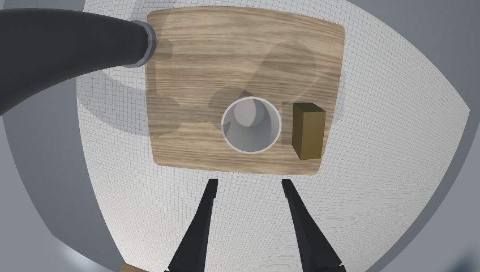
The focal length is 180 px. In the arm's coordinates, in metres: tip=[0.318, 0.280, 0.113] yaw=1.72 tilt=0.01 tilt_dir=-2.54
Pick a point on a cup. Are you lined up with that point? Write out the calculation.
Cup: at (251, 124)
Spot straight below the gripper: (245, 118)
Gap right in the image ≈ 0.010 m
Gap up in the image ≈ -0.013 m
Image right, in the arm's axes = (cos(yaw), sin(yaw)) = (cos(1.72), sin(1.72)) = (-0.149, 0.989)
Image up, in the arm's axes = (-sin(yaw), cos(yaw)) = (-0.989, -0.149)
Move = gap right · image right + gap up · image up = 0.010 · (-0.149, 0.989) + (-0.013) · (-0.989, -0.149) = (0.011, 0.012) m
Goal = tip + move = (0.318, 0.280) + (0.011, 0.012) = (0.329, 0.292) m
Distance to move = √(0.011² + 0.012²) = 0.016 m
Lined up (within 0.02 m)? 0.016 < 0.02, so yes
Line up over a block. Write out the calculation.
Block: at (308, 130)
Spot straight below the gripper: (245, 118)
Gap right in the image ≈ 0.097 m
Gap up in the image ≈ 0.001 m
Image right, in the arm's axes = (cos(yaw), sin(yaw)) = (cos(1.72), sin(1.72)) = (-0.149, 0.989)
Image up, in the arm's axes = (-sin(yaw), cos(yaw)) = (-0.989, -0.149)
Move = gap right · image right + gap up · image up = 0.097 · (-0.149, 0.989) + 0.001 · (-0.989, -0.149) = (-0.015, 0.096) m
Goal = tip + move = (0.318, 0.280) + (-0.015, 0.096) = (0.303, 0.376) m
Distance to move = √((-0.015)² + 0.096²) = 0.097 m
Already lined up (within 0.02 m)? 0.097 ≥ 0.02, so no
